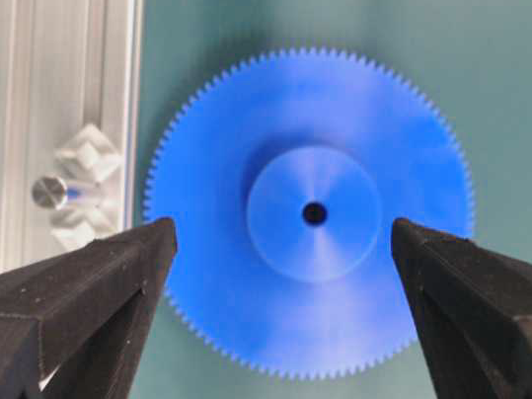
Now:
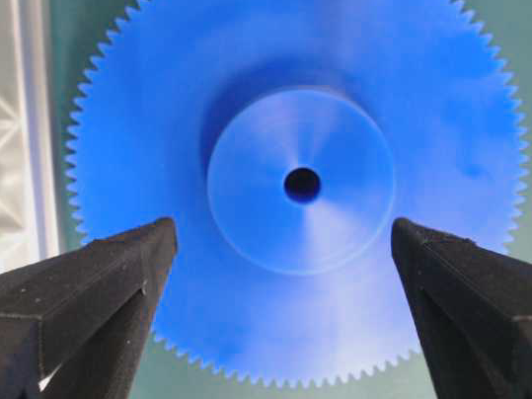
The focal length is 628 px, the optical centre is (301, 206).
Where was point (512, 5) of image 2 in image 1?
[461, 101]
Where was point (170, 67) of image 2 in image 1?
[226, 130]
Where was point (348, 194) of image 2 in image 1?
[347, 221]
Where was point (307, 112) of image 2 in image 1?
[320, 162]
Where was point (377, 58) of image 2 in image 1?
[368, 131]
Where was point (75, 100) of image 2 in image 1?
[155, 151]
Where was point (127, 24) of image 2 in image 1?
[198, 101]
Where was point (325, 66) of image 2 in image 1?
[332, 134]
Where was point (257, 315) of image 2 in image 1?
[276, 316]
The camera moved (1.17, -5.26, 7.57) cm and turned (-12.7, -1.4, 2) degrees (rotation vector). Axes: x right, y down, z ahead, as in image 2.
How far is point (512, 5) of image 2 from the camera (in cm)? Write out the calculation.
In image 1: (461, 101)
Lens distortion: small
Corrected for the turn = (461, 101) rotated by (12.7, 1.4, -2) degrees = (482, -58)
Shift in y = -58 - 5 = -63 px
Pixels from centre = -58 - 206 = -264 px
Depth = (focal length × move down - pixels from centre × move ahead) / shift = (628 × (-5.26) - (-264) × 7.57) / (-63) = (-3303.28 - (-1998.48)) / (-63) = -1304.8 / (-63) = 20.7 cm
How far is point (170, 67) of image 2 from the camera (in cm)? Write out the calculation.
In image 1: (226, 130)
Lens distortion: small
Corrected for the turn = (226, 130) rotated by (12.7, 1.4, -2) degrees = (233, -15)
Shift in y = -15 - 67 = -82 px
Pixels from centre = -15 - 206 = -221 px
Depth = (focal length × move down - pixels from centre × move ahead) / shift = (628 × (-5.26) - (-221) × 7.57) / (-82) = (-3303.28 - (-1672.97)) / (-82) = -1630.31 / (-82) = 19.9 cm
